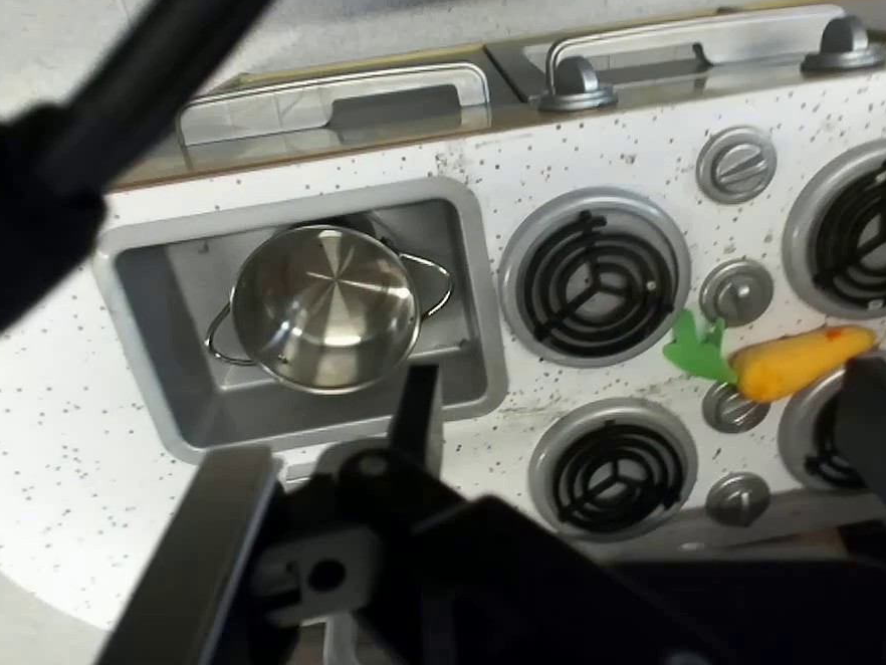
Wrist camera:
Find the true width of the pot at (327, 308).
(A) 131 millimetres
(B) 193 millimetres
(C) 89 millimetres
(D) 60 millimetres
A
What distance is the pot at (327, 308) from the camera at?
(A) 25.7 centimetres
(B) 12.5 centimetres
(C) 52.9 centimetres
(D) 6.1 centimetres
C
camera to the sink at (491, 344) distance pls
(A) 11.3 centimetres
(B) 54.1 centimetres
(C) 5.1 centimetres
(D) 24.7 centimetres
B
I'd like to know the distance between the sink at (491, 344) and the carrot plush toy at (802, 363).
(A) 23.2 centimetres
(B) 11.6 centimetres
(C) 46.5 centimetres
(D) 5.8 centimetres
A
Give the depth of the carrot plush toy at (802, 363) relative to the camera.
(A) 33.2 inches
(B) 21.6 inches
B
